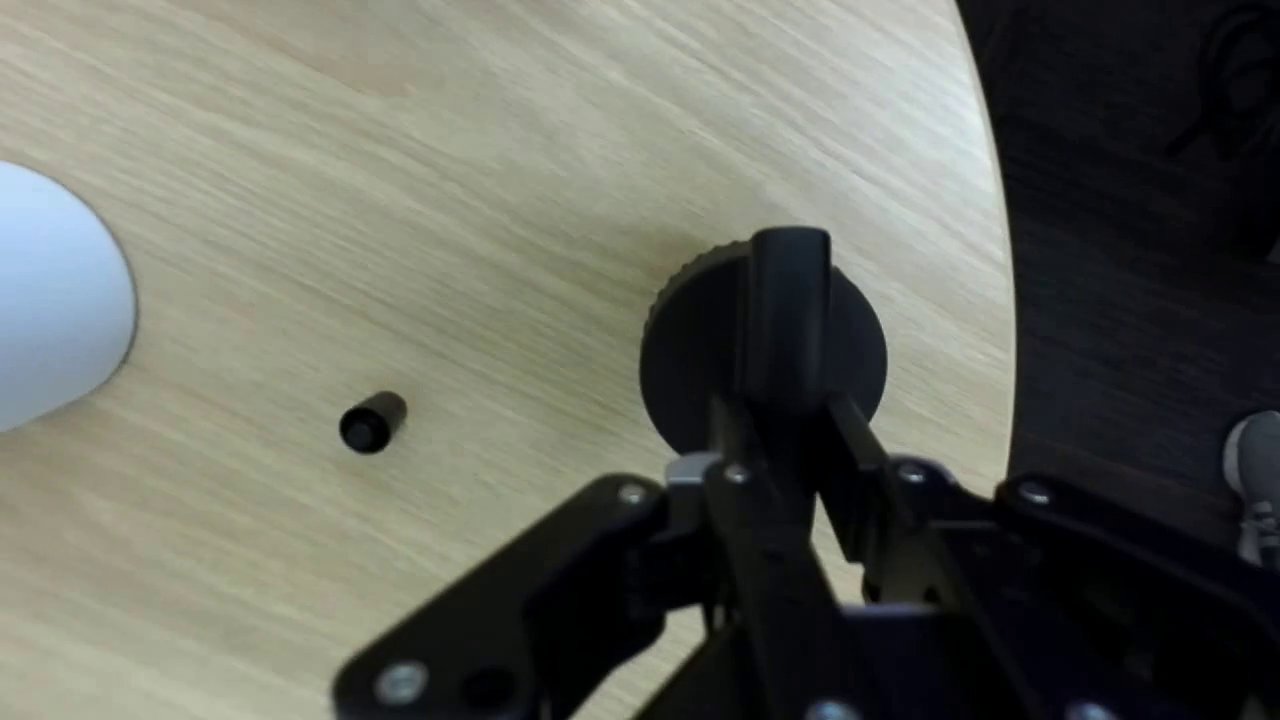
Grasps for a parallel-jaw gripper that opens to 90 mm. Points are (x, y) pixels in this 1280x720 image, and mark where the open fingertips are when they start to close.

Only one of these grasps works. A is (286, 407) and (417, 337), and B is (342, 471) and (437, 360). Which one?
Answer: B

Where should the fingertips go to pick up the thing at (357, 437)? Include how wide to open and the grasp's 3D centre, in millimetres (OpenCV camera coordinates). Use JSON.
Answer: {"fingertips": [[340, 377], [424, 446]], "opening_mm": 39, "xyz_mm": [-97, 18, 271]}

